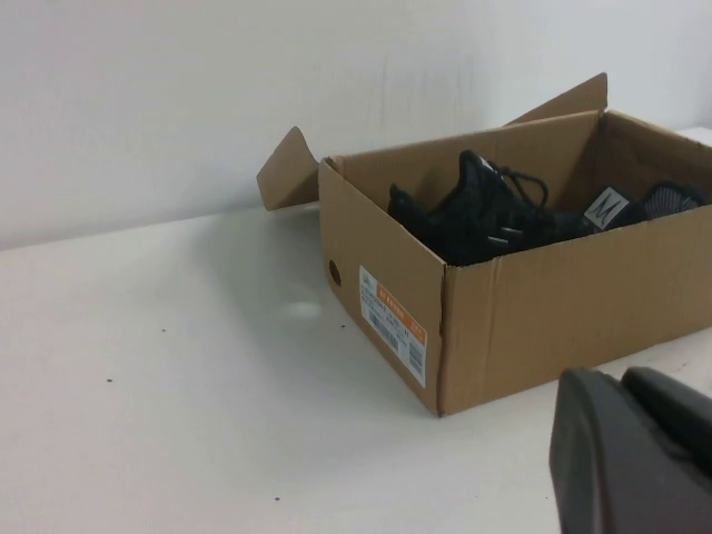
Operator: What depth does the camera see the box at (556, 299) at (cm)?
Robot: 47.8 centimeters
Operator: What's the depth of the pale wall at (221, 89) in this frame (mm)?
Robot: 744 millimeters
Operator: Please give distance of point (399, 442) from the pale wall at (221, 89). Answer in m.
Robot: 0.460 meters
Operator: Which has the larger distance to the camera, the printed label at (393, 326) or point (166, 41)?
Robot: point (166, 41)
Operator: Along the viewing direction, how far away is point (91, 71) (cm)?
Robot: 68.3 centimeters
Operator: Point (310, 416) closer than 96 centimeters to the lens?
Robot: yes
